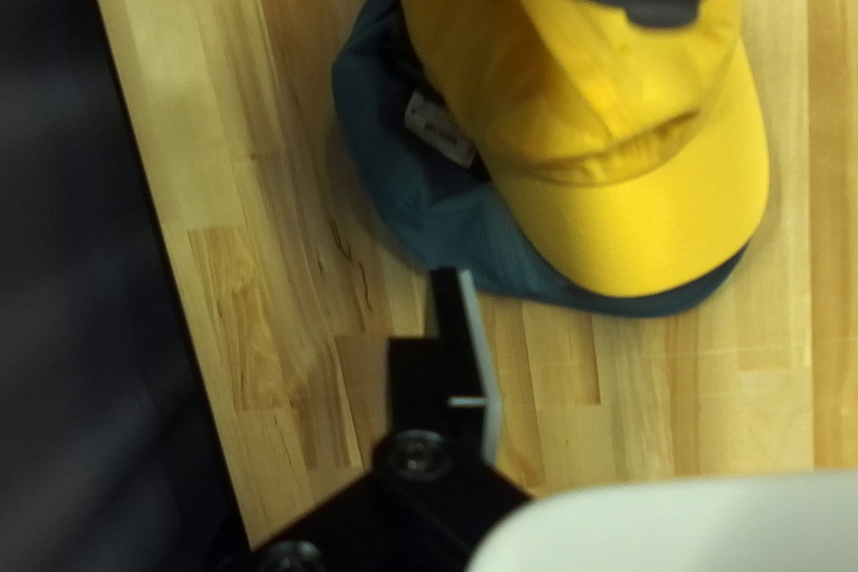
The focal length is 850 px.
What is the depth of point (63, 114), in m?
0.610
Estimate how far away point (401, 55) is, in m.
0.495
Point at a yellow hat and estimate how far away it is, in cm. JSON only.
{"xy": [605, 105], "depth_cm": 42.0}
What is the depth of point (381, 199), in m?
0.517
